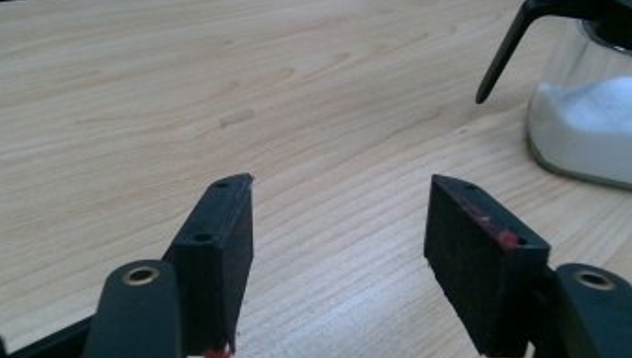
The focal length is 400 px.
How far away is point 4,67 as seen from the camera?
0.264 meters

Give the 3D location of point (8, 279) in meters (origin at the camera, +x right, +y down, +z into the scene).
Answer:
(-0.116, 0.038, 0.146)

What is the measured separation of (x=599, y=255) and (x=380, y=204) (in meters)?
0.093

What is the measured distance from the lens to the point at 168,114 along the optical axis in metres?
0.233

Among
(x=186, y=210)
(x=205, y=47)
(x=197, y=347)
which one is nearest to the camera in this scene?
(x=197, y=347)

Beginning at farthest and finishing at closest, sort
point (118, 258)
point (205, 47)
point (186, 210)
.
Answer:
1. point (205, 47)
2. point (186, 210)
3. point (118, 258)

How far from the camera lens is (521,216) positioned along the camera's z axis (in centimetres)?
18.8

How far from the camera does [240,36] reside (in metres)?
0.322

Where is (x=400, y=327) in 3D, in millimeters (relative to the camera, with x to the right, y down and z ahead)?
(30, 52, 142)

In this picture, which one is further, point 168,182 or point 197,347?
point 168,182

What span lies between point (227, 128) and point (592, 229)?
18.5cm

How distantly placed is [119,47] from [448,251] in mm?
293

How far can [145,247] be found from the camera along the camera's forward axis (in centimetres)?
16.1

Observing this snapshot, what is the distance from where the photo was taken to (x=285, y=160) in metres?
0.208

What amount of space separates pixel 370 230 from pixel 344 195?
2.4 centimetres

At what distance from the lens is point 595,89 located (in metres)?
0.185

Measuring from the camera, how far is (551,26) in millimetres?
372

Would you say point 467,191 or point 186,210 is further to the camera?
point 186,210

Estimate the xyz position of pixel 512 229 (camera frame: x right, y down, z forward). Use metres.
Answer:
(0.036, 0.009, 0.076)

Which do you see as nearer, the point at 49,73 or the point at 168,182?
the point at 168,182

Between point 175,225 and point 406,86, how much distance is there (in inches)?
7.02

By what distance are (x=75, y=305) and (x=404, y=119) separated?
0.624 ft

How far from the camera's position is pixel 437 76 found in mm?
287
